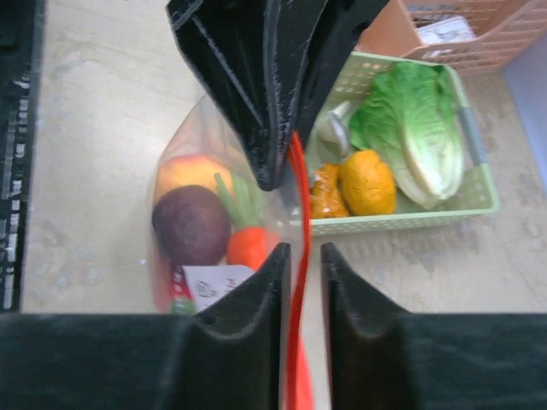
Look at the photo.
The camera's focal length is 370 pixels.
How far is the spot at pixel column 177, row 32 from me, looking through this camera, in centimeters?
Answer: Approx. 15.2 cm
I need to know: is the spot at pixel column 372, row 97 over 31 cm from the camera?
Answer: Yep
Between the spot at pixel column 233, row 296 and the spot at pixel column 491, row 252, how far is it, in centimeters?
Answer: Approx. 50.8 cm
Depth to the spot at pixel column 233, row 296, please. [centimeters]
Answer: Approx. 9.1 cm
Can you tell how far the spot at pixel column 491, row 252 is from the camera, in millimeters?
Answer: Approx. 487 mm
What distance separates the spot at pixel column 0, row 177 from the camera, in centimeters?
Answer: Approx. 36.4 cm
